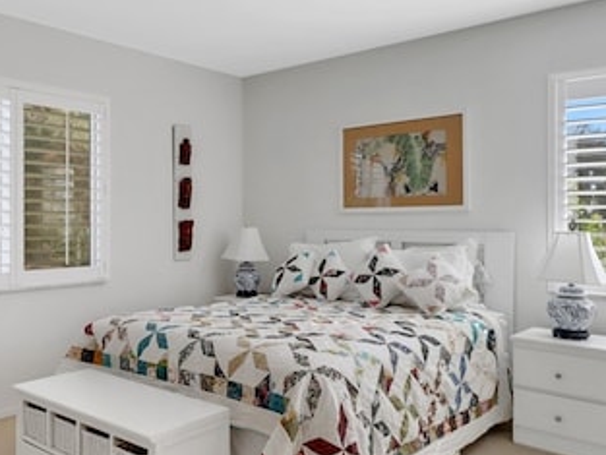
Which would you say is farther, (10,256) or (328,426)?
(10,256)

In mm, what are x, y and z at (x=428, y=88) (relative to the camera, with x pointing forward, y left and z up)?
(4301, -844, 951)

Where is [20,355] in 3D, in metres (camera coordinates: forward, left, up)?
(3.64, 1.82, -0.82)

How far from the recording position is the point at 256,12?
12.2 ft

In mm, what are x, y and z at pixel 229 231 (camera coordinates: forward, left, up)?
(5228, 659, -39)

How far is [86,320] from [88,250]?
49 cm

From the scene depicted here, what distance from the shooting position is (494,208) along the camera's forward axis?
403cm

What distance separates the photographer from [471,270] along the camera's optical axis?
3.85m

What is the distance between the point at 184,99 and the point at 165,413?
312 centimetres

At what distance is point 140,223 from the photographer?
442cm

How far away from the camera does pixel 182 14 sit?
12.1 feet

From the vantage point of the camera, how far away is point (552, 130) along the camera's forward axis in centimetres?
382

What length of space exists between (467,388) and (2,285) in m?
2.77

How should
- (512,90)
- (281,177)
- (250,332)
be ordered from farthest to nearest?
(281,177)
(512,90)
(250,332)

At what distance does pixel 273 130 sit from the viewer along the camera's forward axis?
5.14 meters

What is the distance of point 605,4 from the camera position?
3669mm

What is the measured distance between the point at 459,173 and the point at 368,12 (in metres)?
1.20

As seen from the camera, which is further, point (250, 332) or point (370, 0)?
point (370, 0)

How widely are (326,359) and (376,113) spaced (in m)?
2.58

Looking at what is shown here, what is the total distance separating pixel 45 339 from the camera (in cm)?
378

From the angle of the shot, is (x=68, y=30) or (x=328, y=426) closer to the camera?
(x=328, y=426)

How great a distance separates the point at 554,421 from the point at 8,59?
3785 mm

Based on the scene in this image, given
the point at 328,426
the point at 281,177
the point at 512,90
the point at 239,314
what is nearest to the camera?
the point at 328,426
